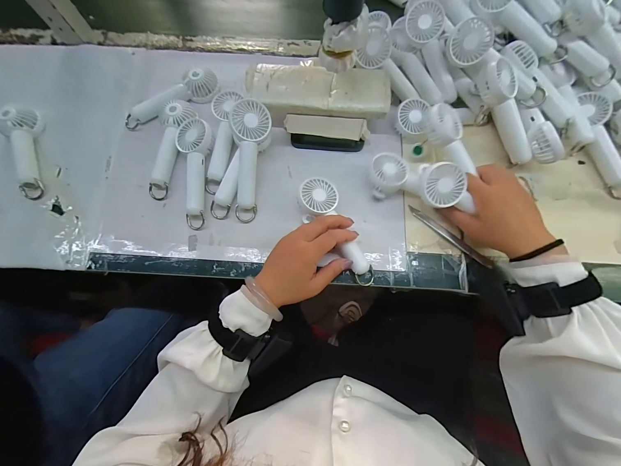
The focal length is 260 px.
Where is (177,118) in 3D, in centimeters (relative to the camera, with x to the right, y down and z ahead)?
(-20.7, -17.8, 40.7)

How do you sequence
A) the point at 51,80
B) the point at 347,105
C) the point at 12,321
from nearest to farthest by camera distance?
the point at 347,105
the point at 51,80
the point at 12,321

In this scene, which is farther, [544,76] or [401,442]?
[544,76]

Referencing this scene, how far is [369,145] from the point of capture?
16.91 inches

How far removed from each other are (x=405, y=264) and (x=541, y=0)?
0.420 meters

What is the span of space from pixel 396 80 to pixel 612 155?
34.1 centimetres

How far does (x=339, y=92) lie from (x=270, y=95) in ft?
0.334

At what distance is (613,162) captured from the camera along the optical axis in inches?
15.36

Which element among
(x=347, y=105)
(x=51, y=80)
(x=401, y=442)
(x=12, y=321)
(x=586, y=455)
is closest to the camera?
(x=401, y=442)

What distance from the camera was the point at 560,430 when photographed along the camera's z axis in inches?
10.99

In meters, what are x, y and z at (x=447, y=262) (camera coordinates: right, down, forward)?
(0.195, 0.042, 0.371)

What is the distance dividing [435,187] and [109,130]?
1.695 feet

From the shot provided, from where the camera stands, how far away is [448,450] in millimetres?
208

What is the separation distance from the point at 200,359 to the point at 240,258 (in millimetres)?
136

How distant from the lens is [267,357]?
0.340m

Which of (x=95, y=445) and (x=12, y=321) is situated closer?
(x=95, y=445)

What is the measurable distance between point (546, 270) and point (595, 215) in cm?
20.4

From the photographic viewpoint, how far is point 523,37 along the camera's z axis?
1.284 feet

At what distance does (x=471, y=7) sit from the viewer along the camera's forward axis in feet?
1.283

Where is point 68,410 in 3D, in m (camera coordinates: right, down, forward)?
(-0.425, 0.311, 0.458)

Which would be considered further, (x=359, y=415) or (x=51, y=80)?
(x=51, y=80)

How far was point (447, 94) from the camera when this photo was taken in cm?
40.7

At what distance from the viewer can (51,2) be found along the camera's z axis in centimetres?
42.1
